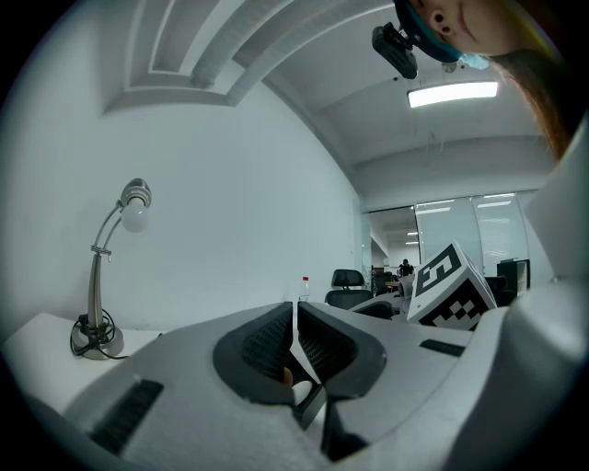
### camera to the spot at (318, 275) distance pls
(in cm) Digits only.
107.0

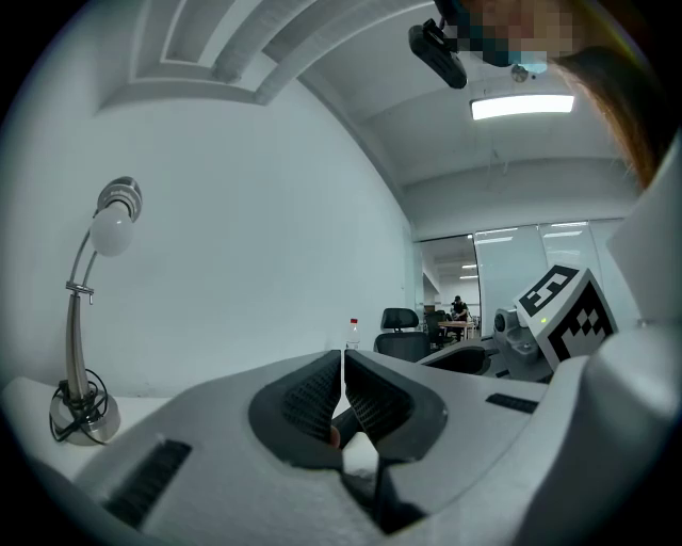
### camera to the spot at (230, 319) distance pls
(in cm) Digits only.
39.8

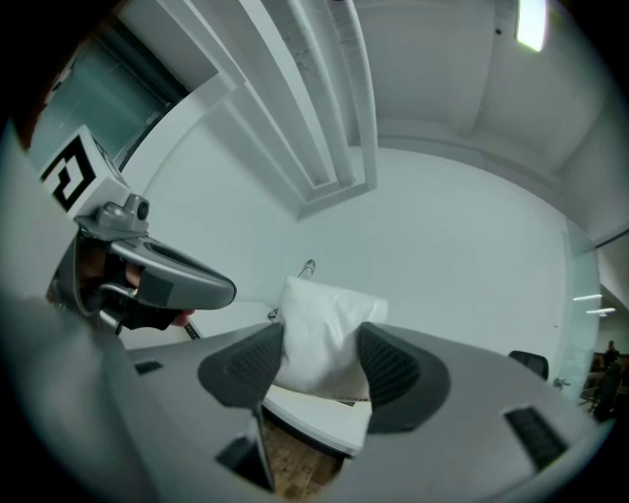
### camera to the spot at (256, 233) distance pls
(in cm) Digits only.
85.2

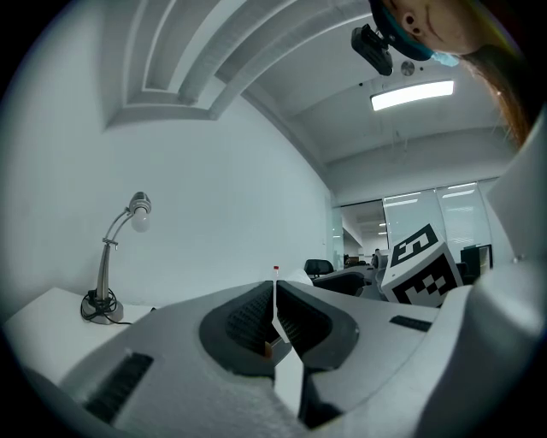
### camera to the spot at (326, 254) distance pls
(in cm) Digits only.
179.9

